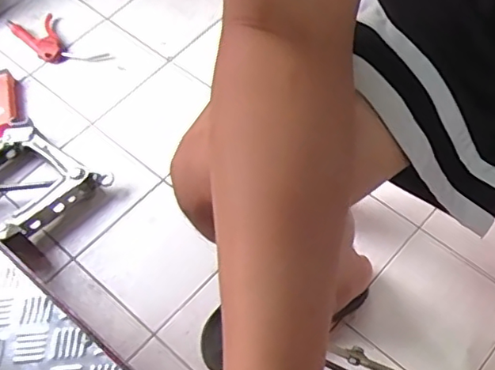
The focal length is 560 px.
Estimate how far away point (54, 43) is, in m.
1.105
